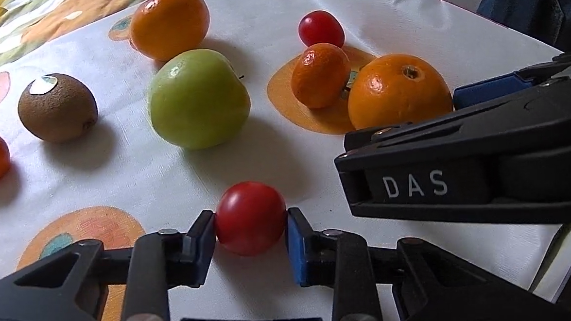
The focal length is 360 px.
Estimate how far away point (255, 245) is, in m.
0.146
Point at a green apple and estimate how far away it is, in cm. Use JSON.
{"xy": [199, 101], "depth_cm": 17.9}
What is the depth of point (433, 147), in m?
0.073
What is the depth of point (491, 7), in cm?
29.7
